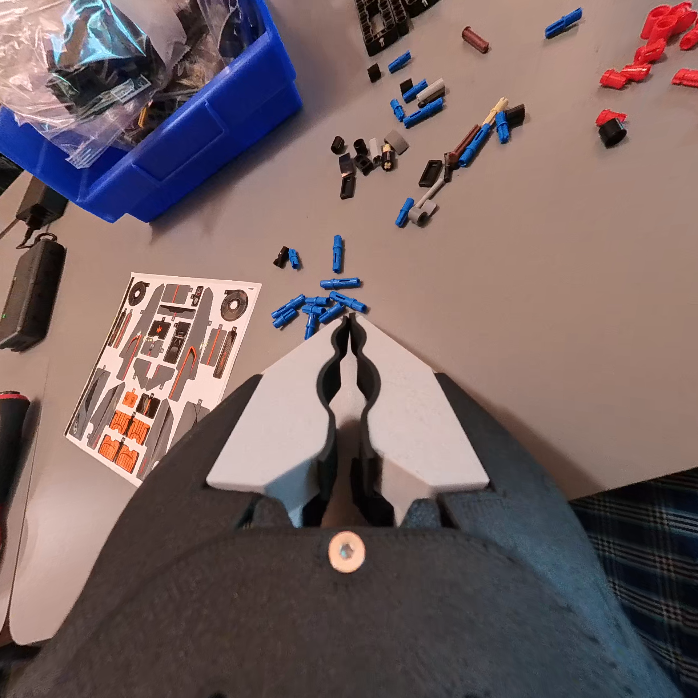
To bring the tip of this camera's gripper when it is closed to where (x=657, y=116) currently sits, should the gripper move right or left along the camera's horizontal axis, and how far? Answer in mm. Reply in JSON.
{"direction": "right", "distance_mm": 134}

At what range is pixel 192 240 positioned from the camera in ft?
0.825

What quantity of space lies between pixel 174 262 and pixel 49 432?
7.31 inches

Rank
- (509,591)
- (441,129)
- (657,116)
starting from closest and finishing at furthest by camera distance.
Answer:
(509,591)
(657,116)
(441,129)

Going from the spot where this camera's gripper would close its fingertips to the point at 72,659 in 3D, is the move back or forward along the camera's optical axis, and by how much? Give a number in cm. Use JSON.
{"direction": "back", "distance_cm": 11.0}

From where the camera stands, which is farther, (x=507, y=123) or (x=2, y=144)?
(x=2, y=144)

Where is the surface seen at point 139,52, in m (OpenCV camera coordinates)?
(-0.148, -0.209, 0.206)

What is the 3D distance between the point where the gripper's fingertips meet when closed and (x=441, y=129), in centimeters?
13.1

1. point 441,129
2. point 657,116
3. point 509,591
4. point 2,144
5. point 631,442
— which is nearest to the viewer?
point 509,591

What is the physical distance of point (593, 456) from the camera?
10.4cm

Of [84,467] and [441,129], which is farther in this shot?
[84,467]

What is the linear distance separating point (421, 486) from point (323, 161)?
8.80 inches

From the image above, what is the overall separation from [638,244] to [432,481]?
0.431ft

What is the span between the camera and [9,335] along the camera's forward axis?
308mm

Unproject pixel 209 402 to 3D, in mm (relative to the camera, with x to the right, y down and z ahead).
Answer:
(-89, 34, 188)

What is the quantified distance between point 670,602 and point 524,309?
149mm

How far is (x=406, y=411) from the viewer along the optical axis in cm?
8.1

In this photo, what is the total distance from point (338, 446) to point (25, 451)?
0.315 m

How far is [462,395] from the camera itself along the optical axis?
0.284 ft

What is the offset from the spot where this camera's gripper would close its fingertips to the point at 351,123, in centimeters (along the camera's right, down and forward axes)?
(0.2, -14.7, 5.9)

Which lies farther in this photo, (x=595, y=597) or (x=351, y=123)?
(x=351, y=123)

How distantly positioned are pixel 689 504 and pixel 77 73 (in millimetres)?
397

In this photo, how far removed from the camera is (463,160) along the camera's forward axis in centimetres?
15.6

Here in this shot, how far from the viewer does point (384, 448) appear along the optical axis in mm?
71

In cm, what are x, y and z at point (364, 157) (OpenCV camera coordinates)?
(1.0, -12.2, 18.7)

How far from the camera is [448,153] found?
0.158 metres

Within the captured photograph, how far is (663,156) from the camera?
0.122 m
